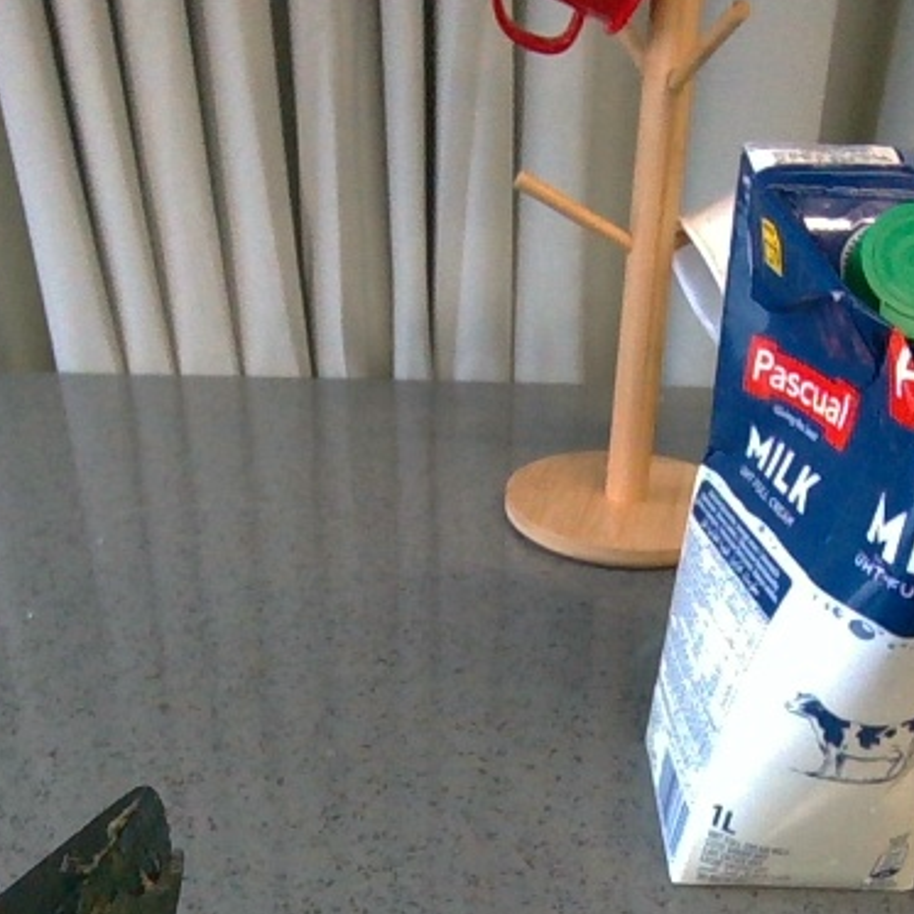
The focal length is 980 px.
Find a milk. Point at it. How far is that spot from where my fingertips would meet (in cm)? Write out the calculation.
Where the fingertips would meet: pixel (561, 802), depth: about 10.2 cm
Milk: pixel (834, 532), depth: about 23.3 cm
Forward = object depth - fingertip depth = 23.3 - 10.2 = 13.1 cm
Right of the fingertips: about 7.7 cm
Down from the fingertips: about -3.7 cm
Total distance = sqrt(forward^2 + right^2 + down^2) = sqrt(13.1^2 + 7.7^2 + (-3.7)^2) = 15.6 cm
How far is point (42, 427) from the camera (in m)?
0.63
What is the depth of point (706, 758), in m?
0.28
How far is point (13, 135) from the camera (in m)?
0.64
